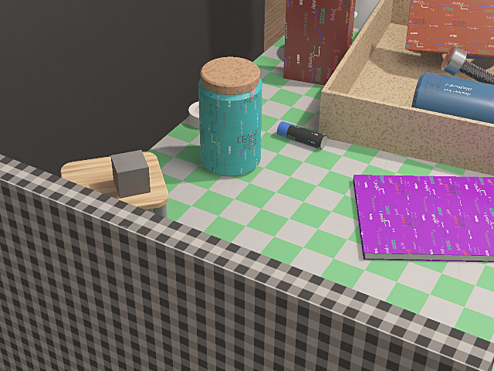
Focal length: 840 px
Would the battery @ (302, 135) be farther from the viewpoint than the cube @ (130, 174)? True or false? true
I want to know how far the jar @ (230, 116) is from the camera. A rough figure will do. 106 cm
What's the camera depth reading for the spot at pixel (221, 137)? A rough figure will do. 108 cm
